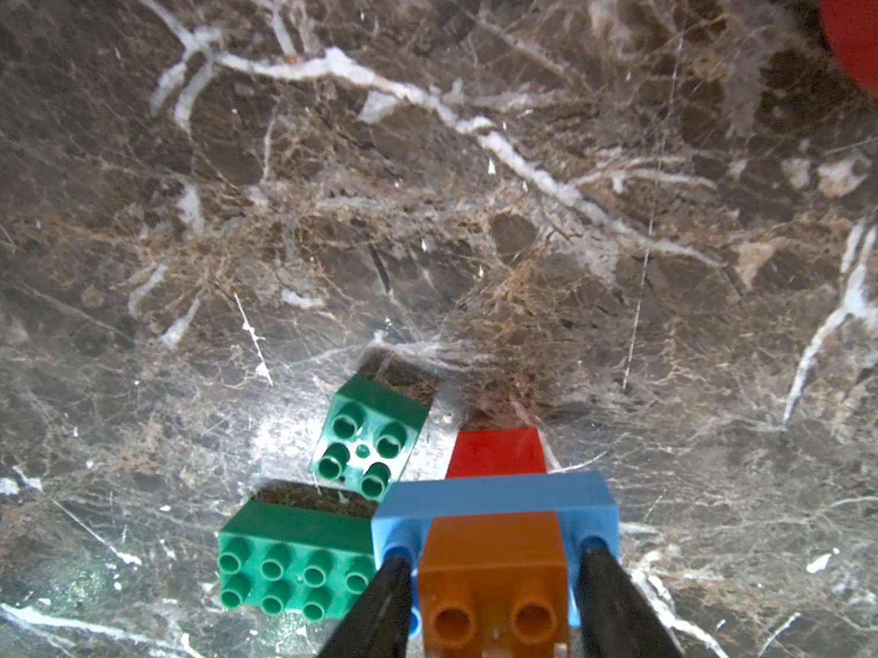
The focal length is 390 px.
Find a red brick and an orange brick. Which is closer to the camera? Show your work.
Red brick: pixel (496, 452), depth ~ 14.3 cm
Orange brick: pixel (494, 565), depth ~ 8.5 cm
Compare the depths: 8.5 < 14.3
Closer: orange brick
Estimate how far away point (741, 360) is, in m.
0.15
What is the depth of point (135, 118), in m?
0.13
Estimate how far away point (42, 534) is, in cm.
17.6
